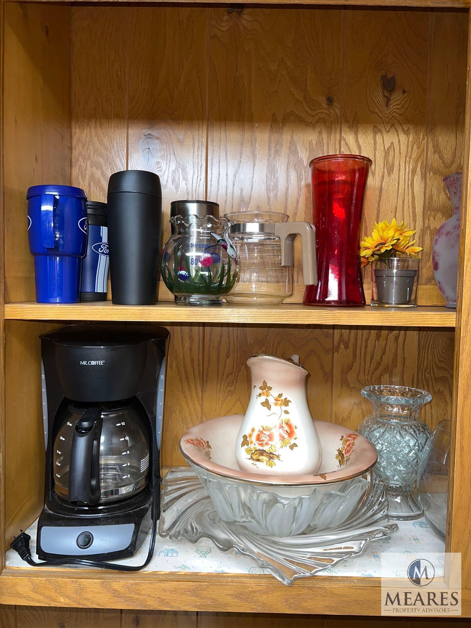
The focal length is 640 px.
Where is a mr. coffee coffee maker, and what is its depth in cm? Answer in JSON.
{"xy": [100, 444], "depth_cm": 96.3}
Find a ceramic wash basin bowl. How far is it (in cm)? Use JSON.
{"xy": [280, 489], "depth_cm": 87.5}
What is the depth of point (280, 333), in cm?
116.4
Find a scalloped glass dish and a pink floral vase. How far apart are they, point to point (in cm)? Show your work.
Scalloped glass dish: at (272, 550), depth ≈ 87.1 cm
Pink floral vase: at (448, 243), depth ≈ 100.1 cm
Difference across the image ≈ 51.3 cm
Depth difference = 100.1 - 87.1 = 13.0 cm
Total distance = sqrt(difference across the image^2 + depth difference^2) = sqrt(51.3^2 + 13.0^2) = 52.9 cm
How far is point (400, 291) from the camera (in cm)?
100.7
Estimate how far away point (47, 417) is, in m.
1.00
